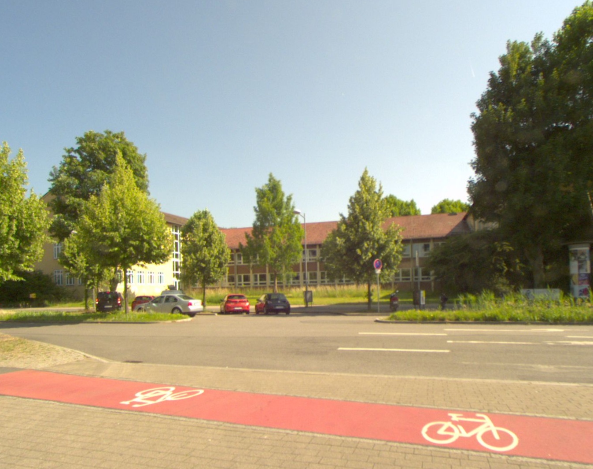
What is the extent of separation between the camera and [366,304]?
30.2 meters

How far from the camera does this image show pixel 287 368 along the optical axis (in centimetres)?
917

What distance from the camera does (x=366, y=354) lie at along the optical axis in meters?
10.1

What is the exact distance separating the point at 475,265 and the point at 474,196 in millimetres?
7282

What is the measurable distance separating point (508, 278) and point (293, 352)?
28.0 metres

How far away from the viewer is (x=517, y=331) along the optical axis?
12996 mm

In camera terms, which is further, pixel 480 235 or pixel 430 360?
pixel 480 235

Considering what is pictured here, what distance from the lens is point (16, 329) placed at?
63.8 feet

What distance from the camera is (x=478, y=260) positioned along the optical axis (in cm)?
3567

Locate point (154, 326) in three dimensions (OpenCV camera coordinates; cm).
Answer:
(-673, 443, 1872)

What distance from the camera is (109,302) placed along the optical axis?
29463mm

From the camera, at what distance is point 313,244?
208 ft

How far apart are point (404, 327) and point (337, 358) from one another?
601 centimetres

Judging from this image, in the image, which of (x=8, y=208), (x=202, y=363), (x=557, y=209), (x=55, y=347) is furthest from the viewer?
(x=557, y=209)

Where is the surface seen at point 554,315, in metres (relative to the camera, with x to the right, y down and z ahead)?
(9.65, 3.04, 14.57)

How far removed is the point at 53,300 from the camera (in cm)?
4589

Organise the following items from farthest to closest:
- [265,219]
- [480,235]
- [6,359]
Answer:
[265,219] > [480,235] > [6,359]

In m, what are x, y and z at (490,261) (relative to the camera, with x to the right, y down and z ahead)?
(16.51, 2.41, 33.77)

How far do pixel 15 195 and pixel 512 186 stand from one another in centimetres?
2720

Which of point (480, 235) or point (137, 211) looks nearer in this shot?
point (137, 211)

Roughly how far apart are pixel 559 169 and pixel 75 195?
47.8 m

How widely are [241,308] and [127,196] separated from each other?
9.96 metres

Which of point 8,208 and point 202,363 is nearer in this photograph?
point 202,363
